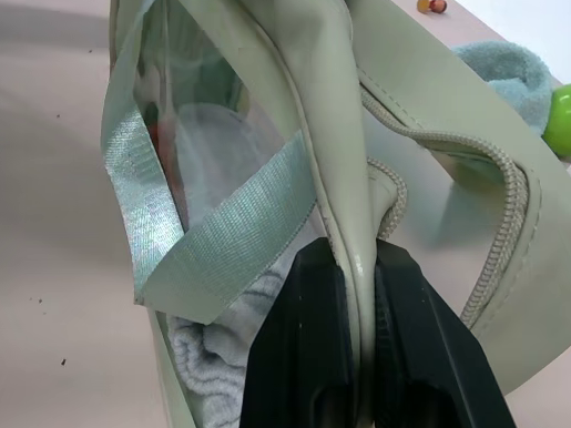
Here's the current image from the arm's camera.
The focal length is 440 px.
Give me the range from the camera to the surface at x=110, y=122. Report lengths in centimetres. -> 18.6 cm
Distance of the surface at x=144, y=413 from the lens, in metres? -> 0.185 m
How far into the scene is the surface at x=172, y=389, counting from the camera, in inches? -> 7.6 in
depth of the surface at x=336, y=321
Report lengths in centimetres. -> 6.5 cm
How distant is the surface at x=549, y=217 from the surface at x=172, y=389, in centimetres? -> 16.7 cm
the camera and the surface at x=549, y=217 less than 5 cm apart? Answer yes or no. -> No
